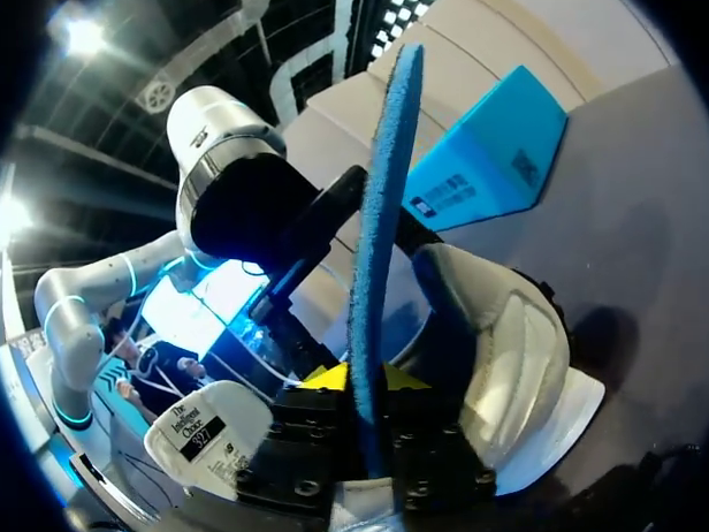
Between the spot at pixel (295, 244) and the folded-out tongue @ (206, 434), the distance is 5 in.
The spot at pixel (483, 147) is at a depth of 9 in.
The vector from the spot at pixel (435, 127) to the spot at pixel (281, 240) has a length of 88 in.
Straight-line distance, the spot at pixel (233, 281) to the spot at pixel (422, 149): 71 in.
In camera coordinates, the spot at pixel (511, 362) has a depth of 3 in.
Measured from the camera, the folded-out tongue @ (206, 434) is 4 in away.
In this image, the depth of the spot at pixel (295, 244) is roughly 6 in.
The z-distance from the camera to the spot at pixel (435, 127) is 73 in.
